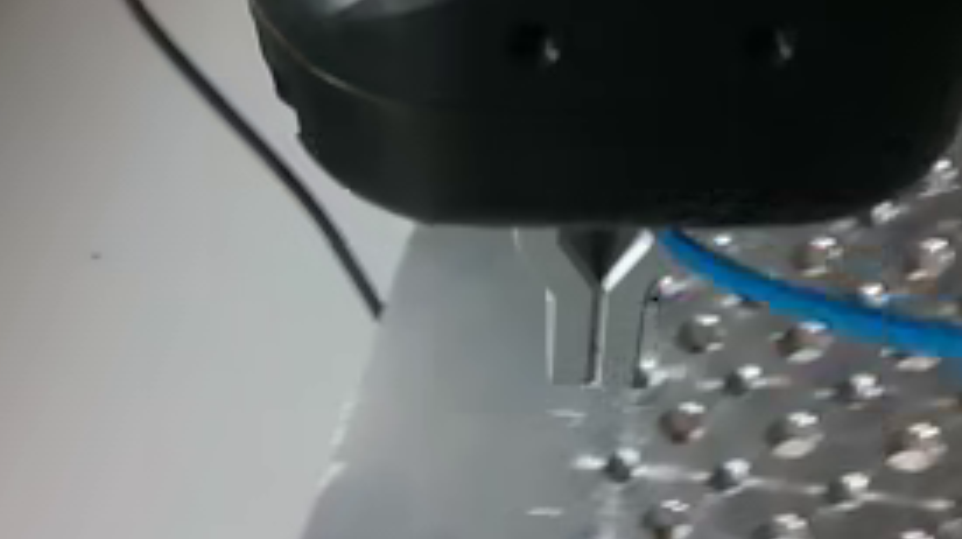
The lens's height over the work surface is 18.1 centimeters.
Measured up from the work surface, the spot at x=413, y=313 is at 0.0 centimeters.
